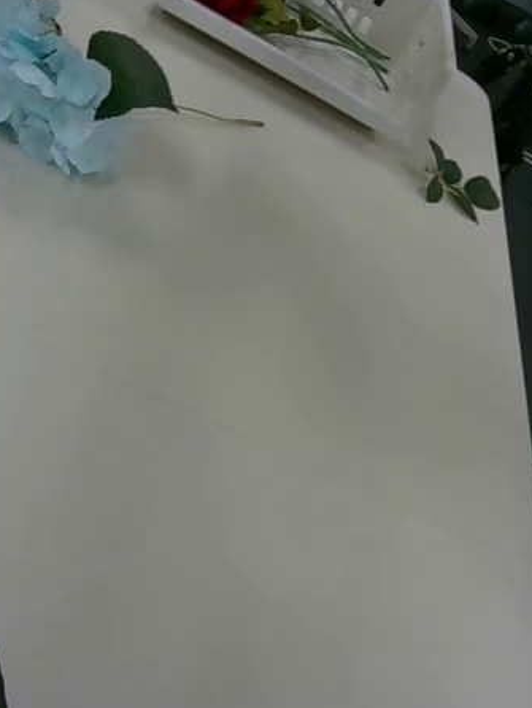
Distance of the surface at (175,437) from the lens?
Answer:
I'd say 41.4 centimetres.
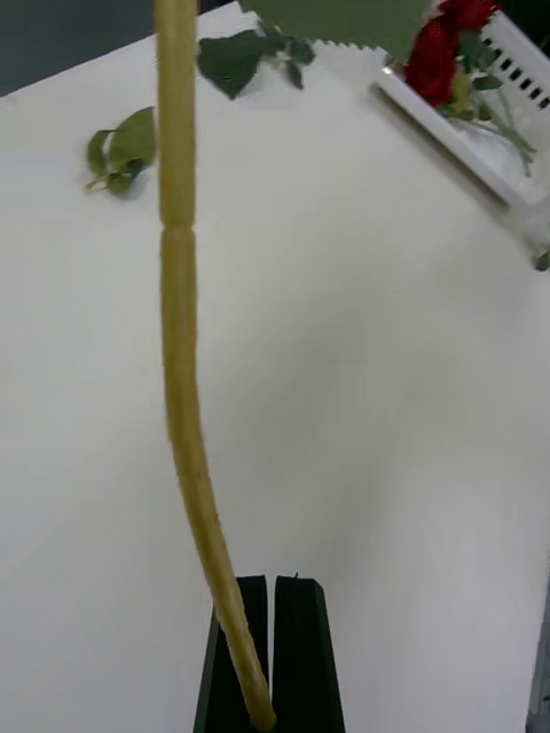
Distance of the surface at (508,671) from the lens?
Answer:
I'd say 40.9 centimetres.
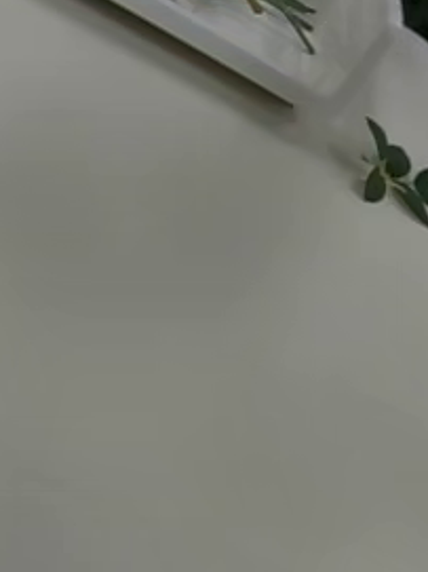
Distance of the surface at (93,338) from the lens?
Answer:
I'd say 49.6 centimetres.
